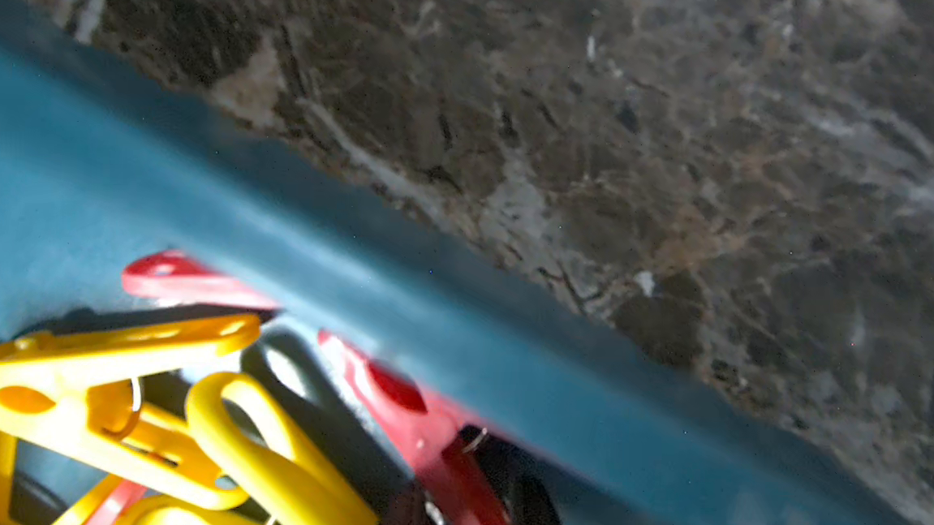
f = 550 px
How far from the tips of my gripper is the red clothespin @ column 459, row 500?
Approximately 1 mm
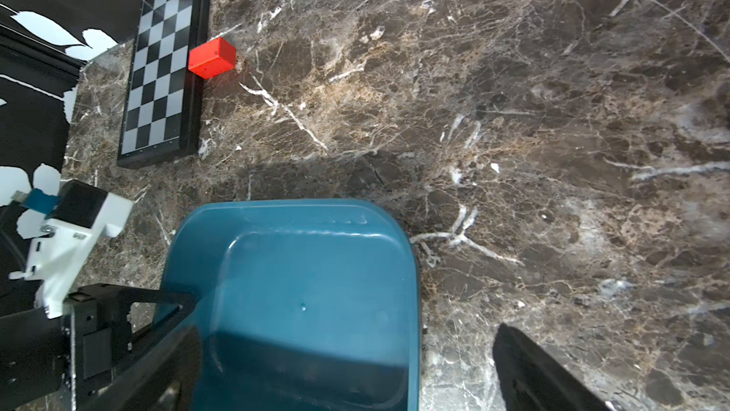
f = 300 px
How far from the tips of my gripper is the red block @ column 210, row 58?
Approximately 390 mm
